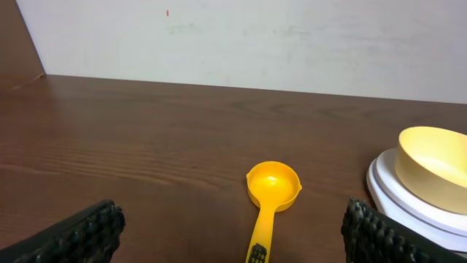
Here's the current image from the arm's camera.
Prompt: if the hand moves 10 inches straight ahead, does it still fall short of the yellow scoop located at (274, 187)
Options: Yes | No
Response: No

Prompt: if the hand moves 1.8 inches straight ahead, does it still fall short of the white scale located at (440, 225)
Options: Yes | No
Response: Yes

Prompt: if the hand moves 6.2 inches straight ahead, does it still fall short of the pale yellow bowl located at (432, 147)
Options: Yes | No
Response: Yes

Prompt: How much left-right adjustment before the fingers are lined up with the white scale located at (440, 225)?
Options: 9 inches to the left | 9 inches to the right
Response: 9 inches to the right

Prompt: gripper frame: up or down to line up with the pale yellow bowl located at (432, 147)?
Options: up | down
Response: down

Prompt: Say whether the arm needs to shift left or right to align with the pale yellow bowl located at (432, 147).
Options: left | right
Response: right

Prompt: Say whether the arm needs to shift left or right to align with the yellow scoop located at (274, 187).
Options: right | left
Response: right

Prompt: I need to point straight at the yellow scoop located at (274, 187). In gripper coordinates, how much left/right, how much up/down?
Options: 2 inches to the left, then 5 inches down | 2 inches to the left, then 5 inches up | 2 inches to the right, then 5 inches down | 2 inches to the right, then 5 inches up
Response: 2 inches to the right, then 5 inches down

